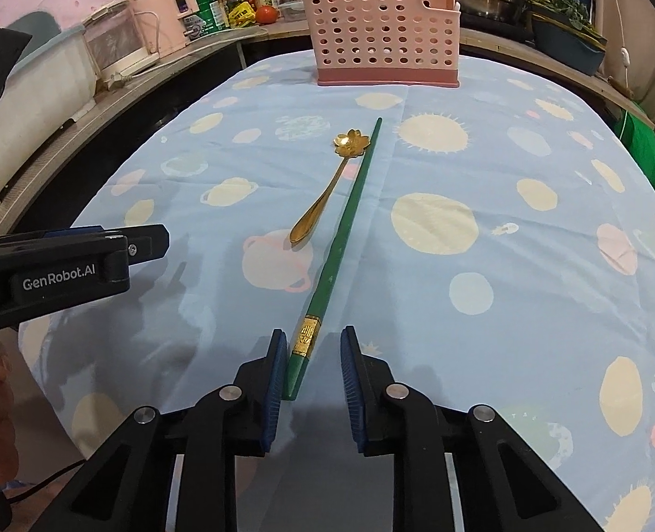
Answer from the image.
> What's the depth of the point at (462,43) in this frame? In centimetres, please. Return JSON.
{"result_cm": 41.6}
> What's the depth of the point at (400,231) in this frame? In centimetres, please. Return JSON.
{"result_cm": 16.1}
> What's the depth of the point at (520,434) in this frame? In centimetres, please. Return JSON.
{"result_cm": 8.8}
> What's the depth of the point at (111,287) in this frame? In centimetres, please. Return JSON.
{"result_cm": 7.8}
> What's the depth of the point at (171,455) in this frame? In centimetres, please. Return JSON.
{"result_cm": 5.9}
